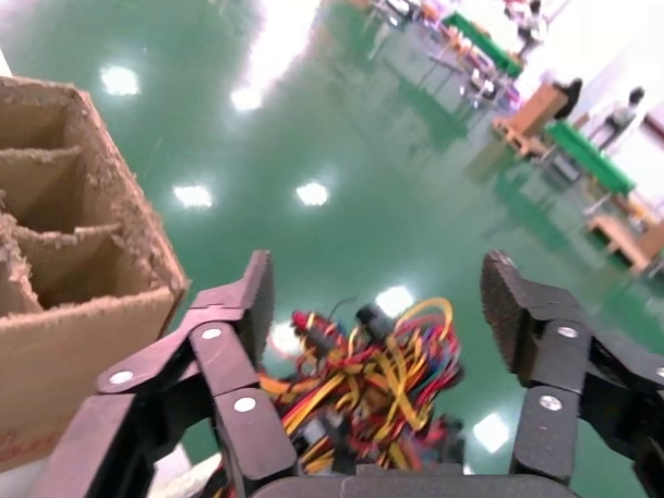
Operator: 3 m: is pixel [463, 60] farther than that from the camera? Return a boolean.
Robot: True
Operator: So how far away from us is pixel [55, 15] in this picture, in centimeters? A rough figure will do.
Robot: 226
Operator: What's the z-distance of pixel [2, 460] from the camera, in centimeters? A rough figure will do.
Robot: 43
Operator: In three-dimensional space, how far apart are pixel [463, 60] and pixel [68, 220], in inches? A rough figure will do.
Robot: 266
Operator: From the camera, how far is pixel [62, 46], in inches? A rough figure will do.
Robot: 84
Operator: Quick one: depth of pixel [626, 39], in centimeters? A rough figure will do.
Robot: 570
